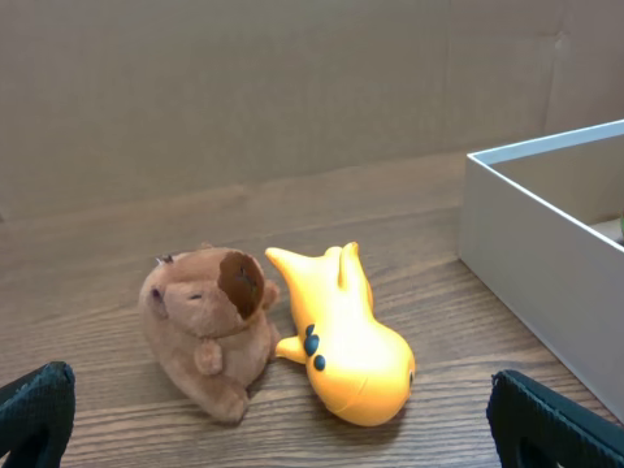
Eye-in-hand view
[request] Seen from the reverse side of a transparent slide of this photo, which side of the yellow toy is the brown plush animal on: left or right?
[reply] right
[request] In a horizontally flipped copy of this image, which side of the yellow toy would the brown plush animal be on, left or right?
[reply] right
